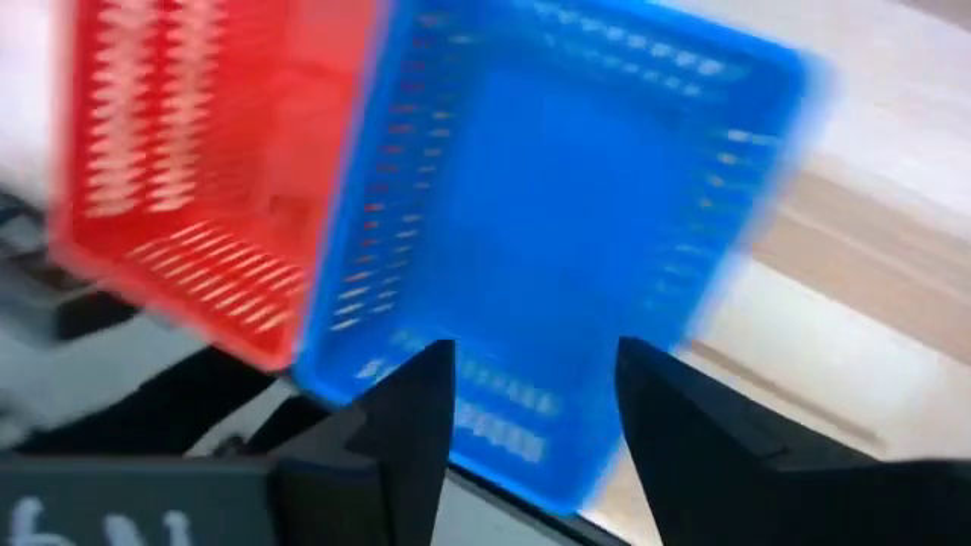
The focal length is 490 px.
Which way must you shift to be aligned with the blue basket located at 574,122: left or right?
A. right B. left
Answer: A. right
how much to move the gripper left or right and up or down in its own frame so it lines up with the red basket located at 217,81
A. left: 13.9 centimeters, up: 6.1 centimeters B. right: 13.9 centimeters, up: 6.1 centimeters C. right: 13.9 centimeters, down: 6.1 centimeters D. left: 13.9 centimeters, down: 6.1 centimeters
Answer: A. left: 13.9 centimeters, up: 6.1 centimeters
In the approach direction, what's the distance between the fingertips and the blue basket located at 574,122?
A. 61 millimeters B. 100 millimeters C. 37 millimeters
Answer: B. 100 millimeters
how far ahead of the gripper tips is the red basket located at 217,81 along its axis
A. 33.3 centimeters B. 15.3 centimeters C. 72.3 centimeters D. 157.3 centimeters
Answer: B. 15.3 centimeters
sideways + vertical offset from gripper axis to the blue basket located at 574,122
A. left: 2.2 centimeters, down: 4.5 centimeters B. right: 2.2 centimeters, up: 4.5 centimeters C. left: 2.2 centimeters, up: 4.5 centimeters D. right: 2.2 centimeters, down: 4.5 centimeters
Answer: B. right: 2.2 centimeters, up: 4.5 centimeters
